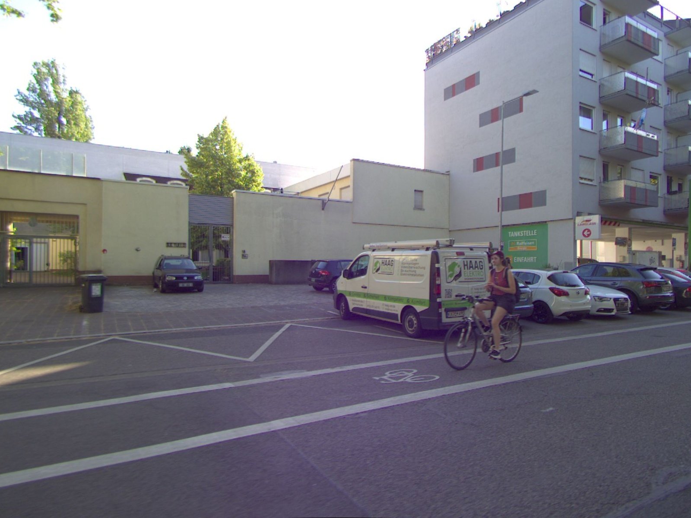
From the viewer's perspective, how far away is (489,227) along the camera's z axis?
91.3 feet

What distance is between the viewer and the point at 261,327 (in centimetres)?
1051

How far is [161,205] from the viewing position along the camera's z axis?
70.4ft

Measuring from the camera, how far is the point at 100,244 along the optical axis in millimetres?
20128

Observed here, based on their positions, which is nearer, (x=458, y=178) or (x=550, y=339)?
(x=550, y=339)

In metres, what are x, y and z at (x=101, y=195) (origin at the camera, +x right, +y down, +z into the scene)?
(-11.61, -2.90, 20.14)

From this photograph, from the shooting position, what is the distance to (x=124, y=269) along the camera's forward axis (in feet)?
67.6

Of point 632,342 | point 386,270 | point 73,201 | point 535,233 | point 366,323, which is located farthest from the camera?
point 535,233

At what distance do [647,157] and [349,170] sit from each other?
62.8ft

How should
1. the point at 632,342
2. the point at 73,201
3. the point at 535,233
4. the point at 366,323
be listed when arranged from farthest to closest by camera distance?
the point at 535,233, the point at 73,201, the point at 366,323, the point at 632,342

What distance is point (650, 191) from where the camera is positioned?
24.7 m

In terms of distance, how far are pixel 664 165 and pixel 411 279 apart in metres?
28.3

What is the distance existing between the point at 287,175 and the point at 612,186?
4261cm

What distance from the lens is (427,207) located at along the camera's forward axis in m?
30.2

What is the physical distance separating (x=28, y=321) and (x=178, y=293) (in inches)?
257

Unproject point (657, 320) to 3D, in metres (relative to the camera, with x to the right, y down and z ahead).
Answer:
(8.53, 1.61, 11.72)

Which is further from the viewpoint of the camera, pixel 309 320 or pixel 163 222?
pixel 163 222

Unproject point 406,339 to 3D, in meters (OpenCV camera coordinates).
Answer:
(1.30, 1.65, 9.12)

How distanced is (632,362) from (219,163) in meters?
32.8

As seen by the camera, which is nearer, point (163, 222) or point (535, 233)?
point (163, 222)

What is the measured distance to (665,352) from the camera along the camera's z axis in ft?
24.0

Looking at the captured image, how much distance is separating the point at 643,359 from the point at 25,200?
22749mm

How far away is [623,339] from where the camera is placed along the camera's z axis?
8.73 m
